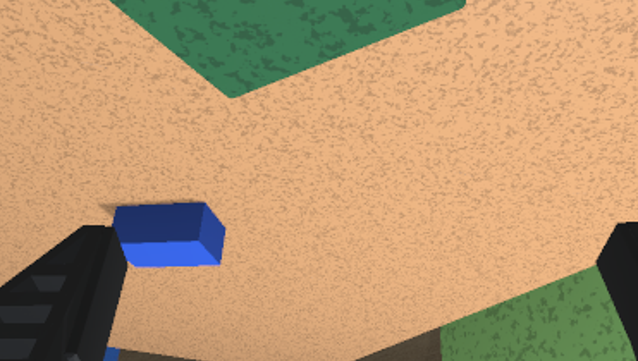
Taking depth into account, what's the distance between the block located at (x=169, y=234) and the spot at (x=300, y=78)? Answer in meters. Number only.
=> 0.148
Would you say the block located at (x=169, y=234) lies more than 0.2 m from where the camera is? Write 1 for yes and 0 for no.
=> 1
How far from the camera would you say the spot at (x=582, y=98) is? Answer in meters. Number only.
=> 0.250
